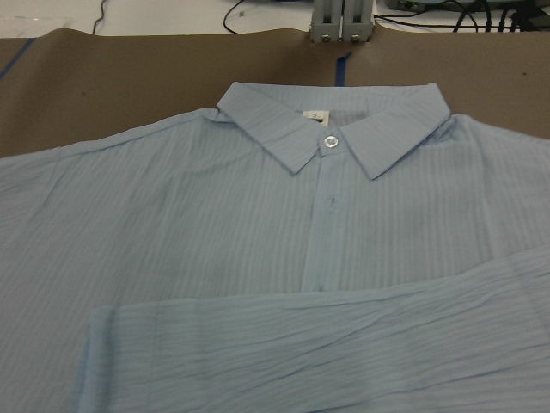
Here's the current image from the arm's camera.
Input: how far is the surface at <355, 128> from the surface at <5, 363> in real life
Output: 12.9 in
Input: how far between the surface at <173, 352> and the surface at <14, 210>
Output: 8.0 in
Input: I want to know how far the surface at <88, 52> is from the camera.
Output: 19.3 in
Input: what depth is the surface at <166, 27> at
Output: 28.3 in
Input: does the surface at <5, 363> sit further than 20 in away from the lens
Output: No
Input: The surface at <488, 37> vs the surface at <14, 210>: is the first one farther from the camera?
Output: Yes
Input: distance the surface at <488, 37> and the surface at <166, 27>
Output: 21.0 in
